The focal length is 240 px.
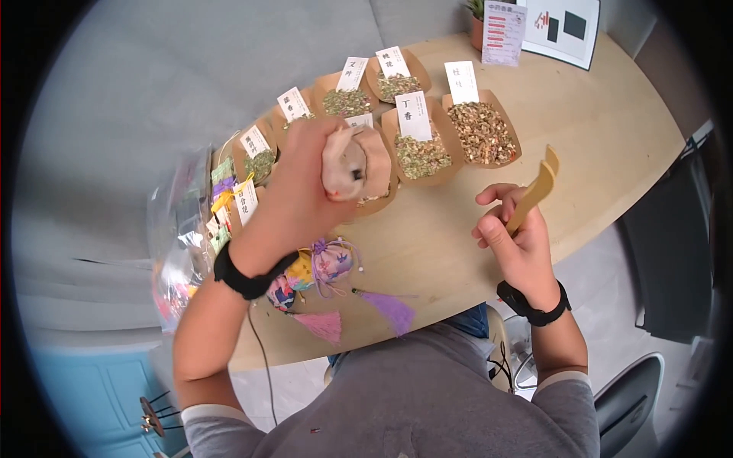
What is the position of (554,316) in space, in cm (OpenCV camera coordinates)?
(22.5, 9.8, 21.0)

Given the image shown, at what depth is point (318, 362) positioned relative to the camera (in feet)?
3.559

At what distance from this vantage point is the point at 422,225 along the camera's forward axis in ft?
1.232

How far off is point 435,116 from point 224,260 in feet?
1.310

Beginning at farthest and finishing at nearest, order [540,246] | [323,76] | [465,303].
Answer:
[323,76] > [465,303] > [540,246]

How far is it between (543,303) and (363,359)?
0.955 ft

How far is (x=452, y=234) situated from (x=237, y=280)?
0.311 m

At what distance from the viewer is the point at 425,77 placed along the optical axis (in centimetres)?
41.2

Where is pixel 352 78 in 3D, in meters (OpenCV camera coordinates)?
(-0.043, -0.358, 0.445)

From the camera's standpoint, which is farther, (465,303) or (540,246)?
(465,303)

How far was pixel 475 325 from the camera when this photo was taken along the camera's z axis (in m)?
0.460

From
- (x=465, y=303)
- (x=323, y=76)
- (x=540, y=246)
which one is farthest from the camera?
(x=323, y=76)

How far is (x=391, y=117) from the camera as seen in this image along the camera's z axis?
0.400 m

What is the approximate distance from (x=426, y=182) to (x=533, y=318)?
26.8 centimetres

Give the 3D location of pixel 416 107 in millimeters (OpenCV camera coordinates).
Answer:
(84, -237, 382)

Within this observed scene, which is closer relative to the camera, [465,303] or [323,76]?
[465,303]

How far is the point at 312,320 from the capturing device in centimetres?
39.3

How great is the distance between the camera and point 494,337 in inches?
19.74

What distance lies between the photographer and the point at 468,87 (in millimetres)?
356

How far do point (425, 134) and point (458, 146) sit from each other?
65 millimetres

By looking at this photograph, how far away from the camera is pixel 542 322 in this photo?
22.1 centimetres

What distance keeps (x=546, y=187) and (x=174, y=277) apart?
0.665m
